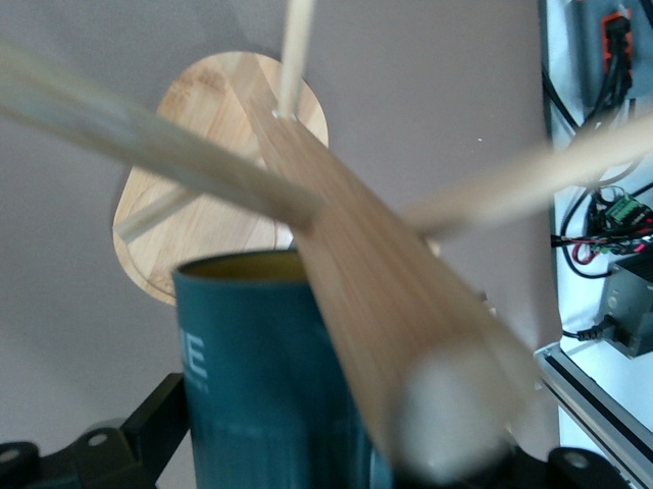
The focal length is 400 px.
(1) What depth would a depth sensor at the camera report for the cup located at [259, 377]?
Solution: The camera is 0.104 metres from the cup located at [259, 377].
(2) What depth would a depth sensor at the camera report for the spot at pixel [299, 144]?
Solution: The camera is 0.182 metres from the spot at pixel [299, 144].
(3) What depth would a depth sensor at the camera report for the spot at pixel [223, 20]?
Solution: The camera is 0.272 metres from the spot at pixel [223, 20].
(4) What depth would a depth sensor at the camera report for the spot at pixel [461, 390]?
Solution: The camera is 0.076 metres from the spot at pixel [461, 390].
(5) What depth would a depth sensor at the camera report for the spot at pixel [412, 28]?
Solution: The camera is 0.305 metres from the spot at pixel [412, 28].
